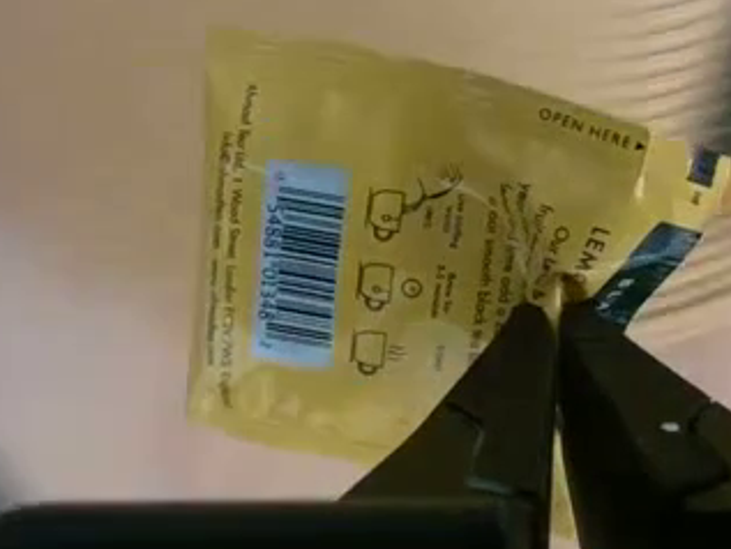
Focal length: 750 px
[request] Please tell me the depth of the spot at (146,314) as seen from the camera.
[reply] That's 16.5 cm.
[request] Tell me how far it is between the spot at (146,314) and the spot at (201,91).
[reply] I'd say 4.8 cm.
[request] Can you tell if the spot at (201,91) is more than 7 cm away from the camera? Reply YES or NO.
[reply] YES
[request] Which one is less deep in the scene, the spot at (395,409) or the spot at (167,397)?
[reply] The nearer one is the spot at (395,409).
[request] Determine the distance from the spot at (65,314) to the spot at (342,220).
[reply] Roughly 7.6 cm in a straight line.
